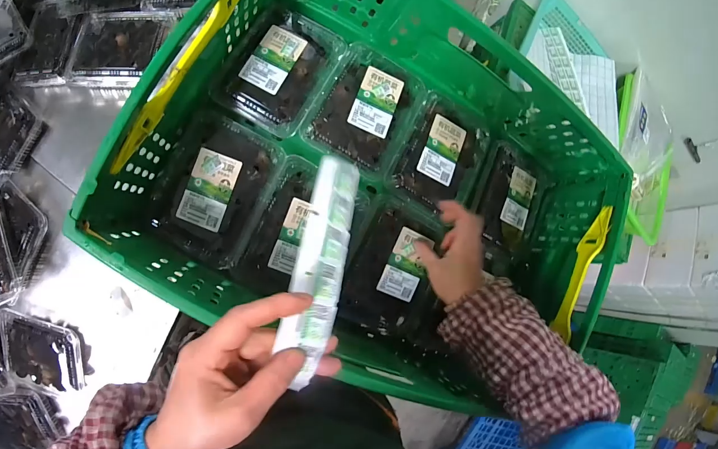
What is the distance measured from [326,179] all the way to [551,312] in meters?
0.43

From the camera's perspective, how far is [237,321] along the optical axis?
0.18m

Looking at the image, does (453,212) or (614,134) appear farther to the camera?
(614,134)

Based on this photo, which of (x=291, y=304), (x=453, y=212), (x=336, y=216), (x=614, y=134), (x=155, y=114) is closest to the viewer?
(x=291, y=304)

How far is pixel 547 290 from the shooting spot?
504 millimetres

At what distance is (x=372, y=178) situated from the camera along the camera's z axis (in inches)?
19.04

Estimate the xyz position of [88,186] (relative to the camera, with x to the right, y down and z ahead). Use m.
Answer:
(-0.213, -0.024, 0.211)

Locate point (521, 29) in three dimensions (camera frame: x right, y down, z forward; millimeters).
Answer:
(383, -430, 637)

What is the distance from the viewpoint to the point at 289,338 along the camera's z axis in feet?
0.67

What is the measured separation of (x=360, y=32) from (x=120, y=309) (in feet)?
1.75

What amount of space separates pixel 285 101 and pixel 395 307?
341 mm

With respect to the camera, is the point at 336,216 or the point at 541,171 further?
the point at 541,171

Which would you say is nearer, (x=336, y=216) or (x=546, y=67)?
(x=336, y=216)

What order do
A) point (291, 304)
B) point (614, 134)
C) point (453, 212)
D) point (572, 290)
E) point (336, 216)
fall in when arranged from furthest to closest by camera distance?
point (614, 134)
point (572, 290)
point (453, 212)
point (336, 216)
point (291, 304)

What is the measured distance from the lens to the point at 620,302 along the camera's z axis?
1.42 meters

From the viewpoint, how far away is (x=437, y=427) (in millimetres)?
1404

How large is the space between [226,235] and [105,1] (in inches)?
16.70

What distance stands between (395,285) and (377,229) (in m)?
0.08

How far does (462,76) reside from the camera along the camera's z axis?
444 mm

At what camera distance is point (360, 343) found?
1.521ft

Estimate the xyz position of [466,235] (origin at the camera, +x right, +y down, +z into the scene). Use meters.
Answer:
(0.125, 0.014, 0.391)

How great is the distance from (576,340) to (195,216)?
1.763 ft

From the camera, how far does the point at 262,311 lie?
18.4 cm
